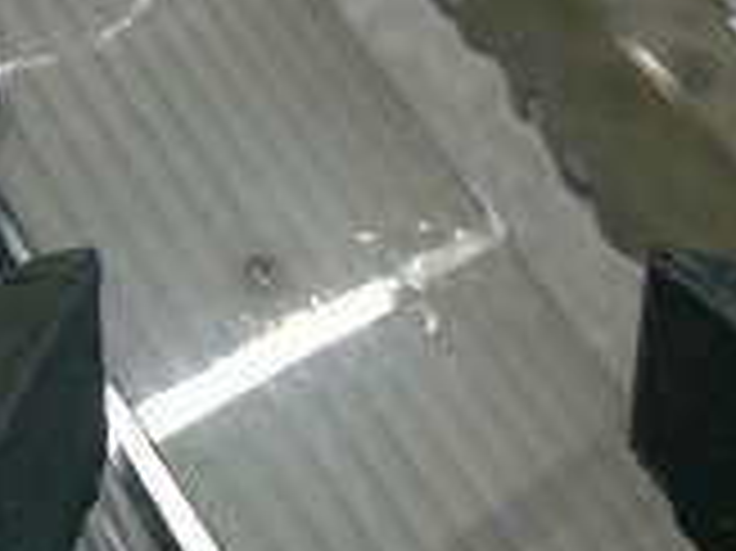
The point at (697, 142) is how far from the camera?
around 22.5 cm
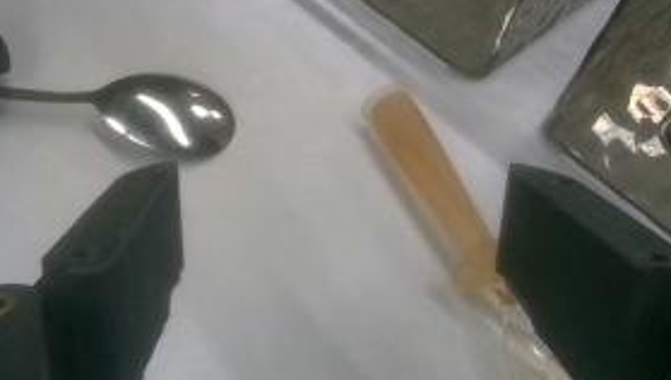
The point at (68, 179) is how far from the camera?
around 18.0 cm
